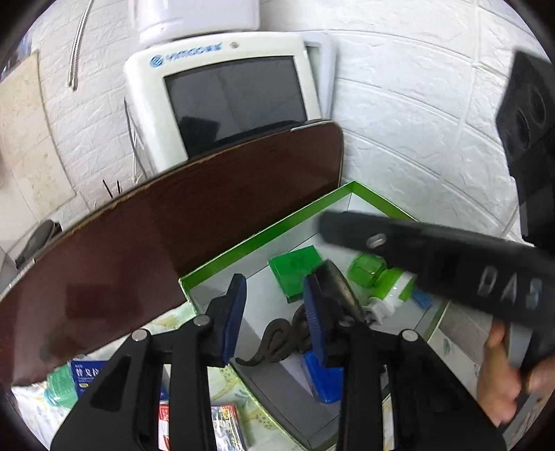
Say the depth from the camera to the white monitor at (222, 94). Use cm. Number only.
17
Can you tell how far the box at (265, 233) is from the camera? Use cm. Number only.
22
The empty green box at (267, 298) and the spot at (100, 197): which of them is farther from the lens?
not visible
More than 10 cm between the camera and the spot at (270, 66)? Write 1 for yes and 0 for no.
1
